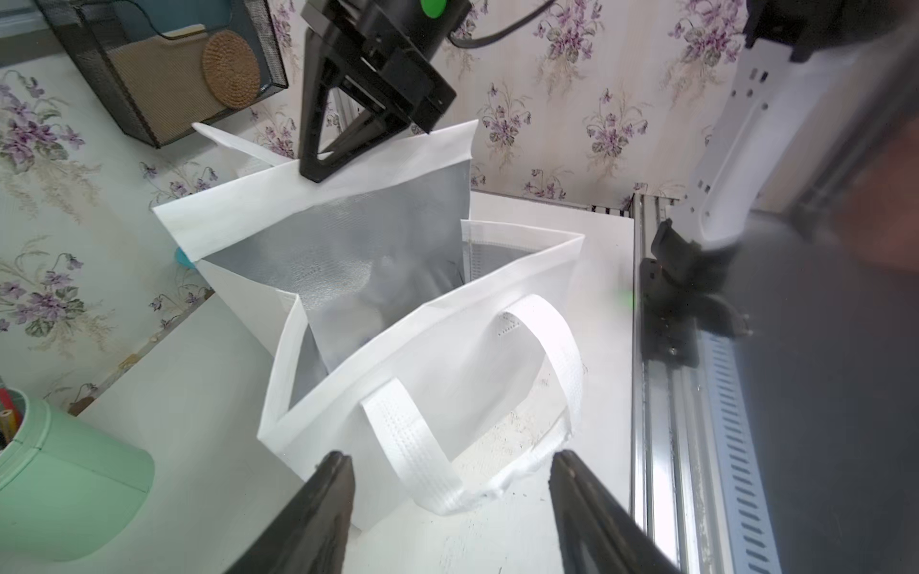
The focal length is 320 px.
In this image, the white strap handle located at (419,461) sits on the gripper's left.
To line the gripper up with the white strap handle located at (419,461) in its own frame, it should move 18 mm left and 68 mm down.
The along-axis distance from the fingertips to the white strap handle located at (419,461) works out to 50 mm.
